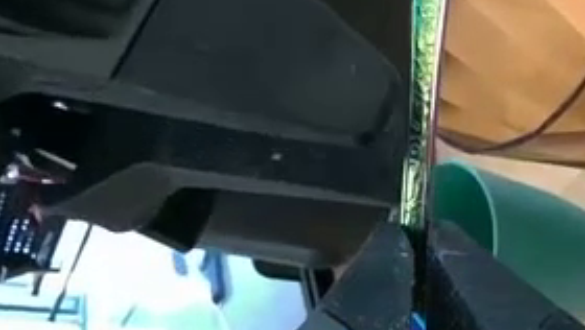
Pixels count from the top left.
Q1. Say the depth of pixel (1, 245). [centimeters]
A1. 243.3 cm

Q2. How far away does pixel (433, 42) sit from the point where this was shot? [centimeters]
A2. 9.4 cm

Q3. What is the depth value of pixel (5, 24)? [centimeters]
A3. 9.9 cm

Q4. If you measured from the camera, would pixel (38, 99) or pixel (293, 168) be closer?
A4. pixel (293, 168)

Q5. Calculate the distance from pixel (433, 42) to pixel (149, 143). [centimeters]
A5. 6.5 cm

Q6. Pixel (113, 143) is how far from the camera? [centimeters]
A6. 14.2 cm

